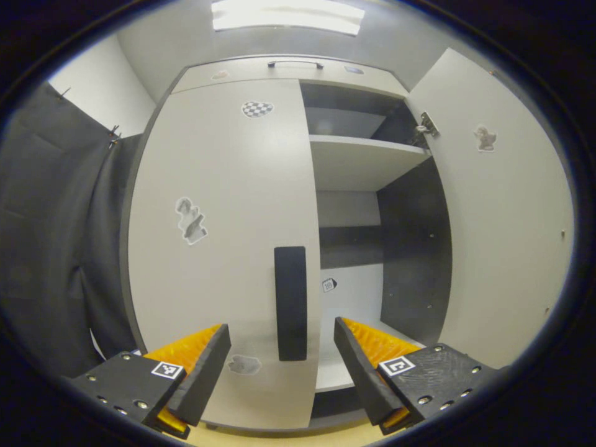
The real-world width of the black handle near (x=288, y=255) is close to 30 mm.
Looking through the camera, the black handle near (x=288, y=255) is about 188 mm away.
